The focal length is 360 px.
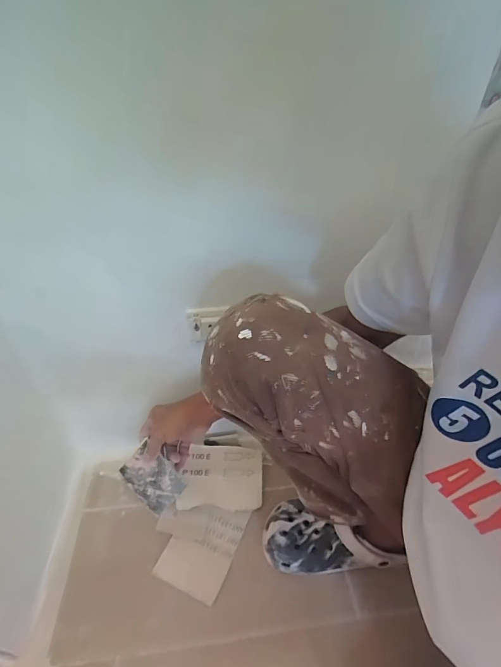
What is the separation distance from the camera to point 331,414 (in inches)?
12.63

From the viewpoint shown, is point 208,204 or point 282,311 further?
point 208,204

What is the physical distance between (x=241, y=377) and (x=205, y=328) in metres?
0.237

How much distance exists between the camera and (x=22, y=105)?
1.241 feet

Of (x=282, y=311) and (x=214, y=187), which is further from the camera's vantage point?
(x=214, y=187)

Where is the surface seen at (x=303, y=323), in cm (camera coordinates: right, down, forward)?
(4.5, -0.8, 31.0)

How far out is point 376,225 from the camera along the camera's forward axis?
17.80 inches

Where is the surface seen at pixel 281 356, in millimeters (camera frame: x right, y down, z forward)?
(25, 19, 291)

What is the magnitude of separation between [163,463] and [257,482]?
178 millimetres

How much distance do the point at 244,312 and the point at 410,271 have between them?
0.136 metres

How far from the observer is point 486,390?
0.255 m

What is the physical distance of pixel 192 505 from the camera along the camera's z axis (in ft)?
2.071

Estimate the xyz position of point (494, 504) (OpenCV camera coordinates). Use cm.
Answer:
(18.3, 12.8, 27.1)

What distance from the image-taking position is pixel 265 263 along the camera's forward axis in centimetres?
53.2

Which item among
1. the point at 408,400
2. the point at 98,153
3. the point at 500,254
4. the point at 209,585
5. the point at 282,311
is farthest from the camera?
the point at 209,585

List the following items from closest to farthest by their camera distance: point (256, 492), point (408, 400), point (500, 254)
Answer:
point (500, 254) < point (408, 400) < point (256, 492)

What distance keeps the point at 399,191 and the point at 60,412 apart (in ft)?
2.073

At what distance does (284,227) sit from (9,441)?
590mm

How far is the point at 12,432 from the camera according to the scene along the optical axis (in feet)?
2.054

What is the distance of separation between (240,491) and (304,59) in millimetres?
616

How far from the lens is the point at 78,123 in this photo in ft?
1.257

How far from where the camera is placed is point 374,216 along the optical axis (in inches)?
17.30
